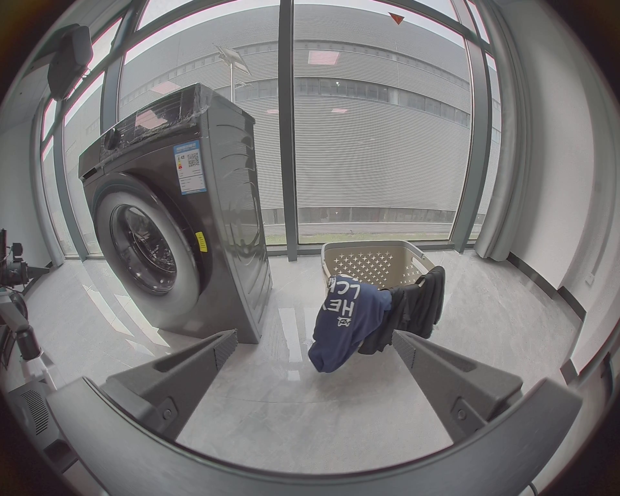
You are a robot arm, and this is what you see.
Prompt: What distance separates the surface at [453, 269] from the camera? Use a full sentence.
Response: The distance between the lens and the surface at [453, 269] is 102.3cm.

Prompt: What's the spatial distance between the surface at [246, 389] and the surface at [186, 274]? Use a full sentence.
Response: The vector from the surface at [246, 389] to the surface at [186, 274] has a length of 44.2cm.

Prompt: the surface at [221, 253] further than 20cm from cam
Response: Yes

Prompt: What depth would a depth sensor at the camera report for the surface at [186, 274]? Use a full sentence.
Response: From where the picture was taken, the surface at [186, 274] is about 36.9cm away.

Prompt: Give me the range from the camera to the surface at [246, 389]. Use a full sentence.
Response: The estimated depth of the surface at [246, 389] from the camera is 45.3cm.

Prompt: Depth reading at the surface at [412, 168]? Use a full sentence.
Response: The depth of the surface at [412, 168] is 104.5cm.

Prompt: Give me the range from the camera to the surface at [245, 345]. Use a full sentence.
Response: The depth of the surface at [245, 345] is 61.0cm.

